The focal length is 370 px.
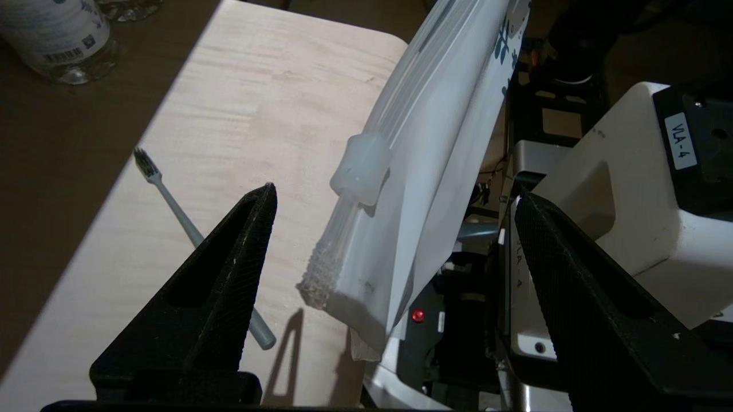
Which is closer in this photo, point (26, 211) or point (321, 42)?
point (26, 211)

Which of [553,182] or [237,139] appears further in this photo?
[553,182]

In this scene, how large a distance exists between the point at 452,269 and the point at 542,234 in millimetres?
760

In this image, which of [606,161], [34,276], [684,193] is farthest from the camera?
[606,161]

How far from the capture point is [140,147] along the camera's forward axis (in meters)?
0.295

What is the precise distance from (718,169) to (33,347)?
0.418 meters

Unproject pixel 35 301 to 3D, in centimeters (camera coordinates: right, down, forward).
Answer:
(-21.3, 5.8, 23.8)

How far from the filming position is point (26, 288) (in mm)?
241

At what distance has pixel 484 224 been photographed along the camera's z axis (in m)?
0.870

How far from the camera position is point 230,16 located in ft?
1.212

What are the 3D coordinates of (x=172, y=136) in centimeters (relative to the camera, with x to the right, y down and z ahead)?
(-15.9, -6.2, 30.2)

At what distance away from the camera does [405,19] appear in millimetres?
1491

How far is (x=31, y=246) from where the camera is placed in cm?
25.2

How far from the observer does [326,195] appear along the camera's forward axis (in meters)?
0.295

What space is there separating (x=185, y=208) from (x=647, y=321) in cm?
27.9

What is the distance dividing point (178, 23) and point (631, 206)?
41.9 centimetres

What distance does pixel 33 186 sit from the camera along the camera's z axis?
0.891ft

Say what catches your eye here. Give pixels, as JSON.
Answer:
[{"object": "zip slider", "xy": [360, 171]}]
